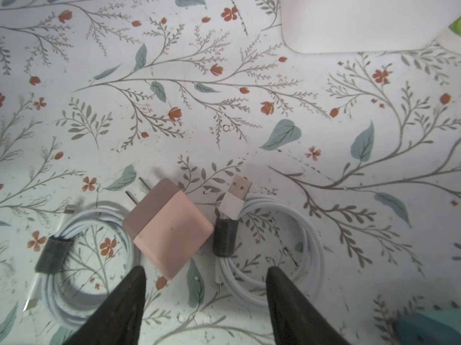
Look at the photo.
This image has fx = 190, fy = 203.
To slide the teal charger at (419, 332) until it touches the pink charger at (167, 225), which way, right or left, must the teal charger at (419, 332) be pushed as seen in the image?
A: left B: right
Answer:
A
To push the teal charger at (419, 332) aside, should the gripper travel along the left or right part of the frame?
A: right B: left
Answer:
A
